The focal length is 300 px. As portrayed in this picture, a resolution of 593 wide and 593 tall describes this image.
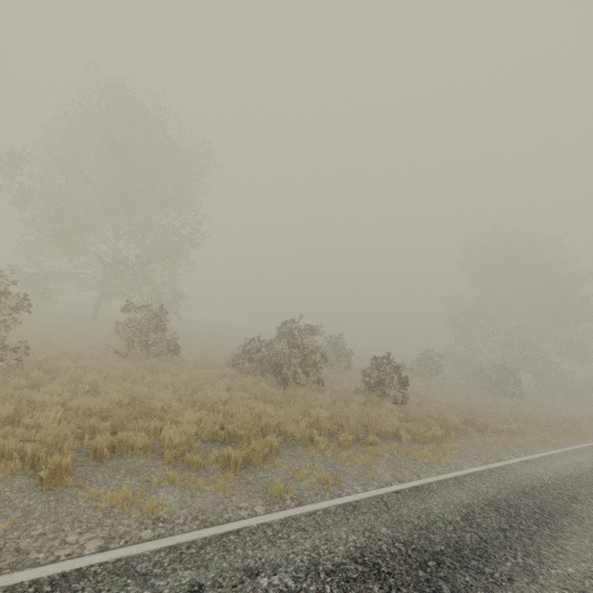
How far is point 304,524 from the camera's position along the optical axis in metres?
4.57

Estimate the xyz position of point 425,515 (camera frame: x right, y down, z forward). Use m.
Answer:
(2.34, 3.97, 5.38)

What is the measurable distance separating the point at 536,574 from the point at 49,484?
7.41 meters

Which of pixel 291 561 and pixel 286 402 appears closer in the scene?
pixel 291 561

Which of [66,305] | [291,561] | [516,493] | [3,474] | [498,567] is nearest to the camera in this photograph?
[291,561]

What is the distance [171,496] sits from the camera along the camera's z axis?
4.94m

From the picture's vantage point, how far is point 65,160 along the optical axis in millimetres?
20781

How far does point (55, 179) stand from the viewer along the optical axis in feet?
68.5

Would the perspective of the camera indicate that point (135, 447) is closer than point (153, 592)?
No

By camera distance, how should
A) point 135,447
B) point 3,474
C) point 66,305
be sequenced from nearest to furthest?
point 3,474, point 135,447, point 66,305

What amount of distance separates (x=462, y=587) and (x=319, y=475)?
10.1ft

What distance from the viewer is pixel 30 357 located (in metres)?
11.2

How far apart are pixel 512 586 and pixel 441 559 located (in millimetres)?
867

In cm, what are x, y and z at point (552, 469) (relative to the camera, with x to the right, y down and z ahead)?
(797, 537, 922)

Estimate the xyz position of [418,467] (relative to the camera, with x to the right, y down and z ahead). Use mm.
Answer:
(3276, 4597, 7973)

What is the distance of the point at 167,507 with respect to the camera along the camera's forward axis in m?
4.55

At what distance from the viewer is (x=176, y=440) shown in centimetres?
582

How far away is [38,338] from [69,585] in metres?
13.6

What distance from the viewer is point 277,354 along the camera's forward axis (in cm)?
1474

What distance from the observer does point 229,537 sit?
4.04 metres

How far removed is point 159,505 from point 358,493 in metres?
3.62

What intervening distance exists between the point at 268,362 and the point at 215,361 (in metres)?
3.14

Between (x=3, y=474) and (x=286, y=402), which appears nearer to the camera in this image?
(x=3, y=474)
